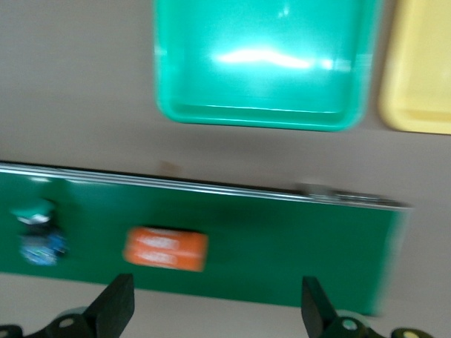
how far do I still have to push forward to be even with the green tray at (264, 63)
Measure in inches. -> 8.6 inches.
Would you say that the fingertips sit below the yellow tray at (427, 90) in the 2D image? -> Yes.
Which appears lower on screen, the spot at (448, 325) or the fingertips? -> The spot at (448, 325).
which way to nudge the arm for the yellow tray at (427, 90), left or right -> Right.
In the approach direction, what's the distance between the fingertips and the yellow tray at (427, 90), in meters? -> 0.211 meters.
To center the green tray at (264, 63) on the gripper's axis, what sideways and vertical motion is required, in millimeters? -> Right 45 millimeters; up 182 millimeters.
